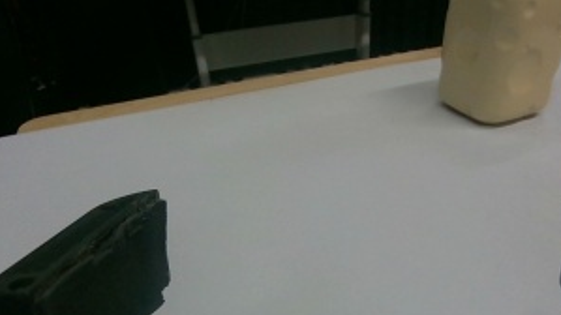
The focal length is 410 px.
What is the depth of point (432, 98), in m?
0.430
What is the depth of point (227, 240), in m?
0.251
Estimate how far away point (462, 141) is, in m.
0.347
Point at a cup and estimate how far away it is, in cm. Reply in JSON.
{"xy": [509, 10], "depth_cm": 31.0}
